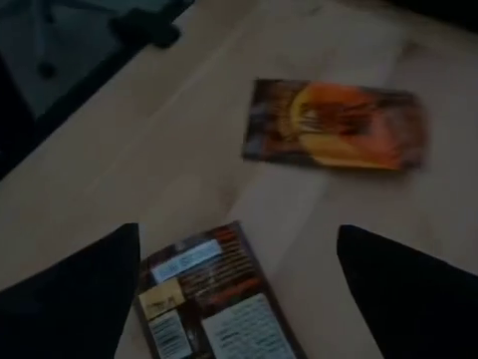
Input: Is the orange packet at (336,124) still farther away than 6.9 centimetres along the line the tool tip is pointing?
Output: yes
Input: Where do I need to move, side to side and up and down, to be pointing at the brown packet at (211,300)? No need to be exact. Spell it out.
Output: one centimetre to the left, seven centimetres down
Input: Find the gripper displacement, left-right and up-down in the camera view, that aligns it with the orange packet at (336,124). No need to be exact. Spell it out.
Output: eight centimetres to the right, one centimetre up
